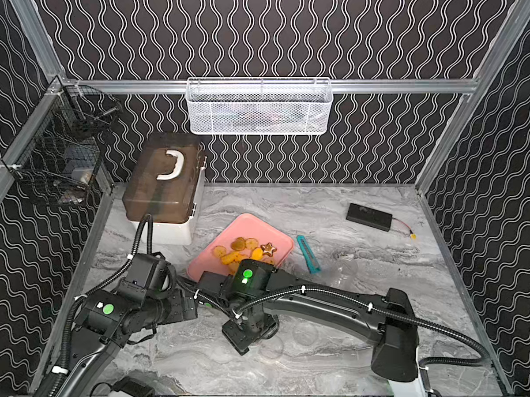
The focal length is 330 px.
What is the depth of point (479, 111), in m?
0.957
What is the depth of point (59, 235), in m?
0.962
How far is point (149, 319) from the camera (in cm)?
58.5
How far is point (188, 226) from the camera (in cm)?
96.7
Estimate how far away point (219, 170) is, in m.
1.226
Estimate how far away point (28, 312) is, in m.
0.823
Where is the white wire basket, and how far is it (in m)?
(245, 102), 0.608 m
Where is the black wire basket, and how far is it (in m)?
(58, 154), 0.956 m
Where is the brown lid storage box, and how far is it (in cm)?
(166, 179), 96.3 cm
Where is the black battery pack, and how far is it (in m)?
(360, 214), 1.120 m
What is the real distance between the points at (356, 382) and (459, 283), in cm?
49.9
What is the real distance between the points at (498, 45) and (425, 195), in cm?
54.1
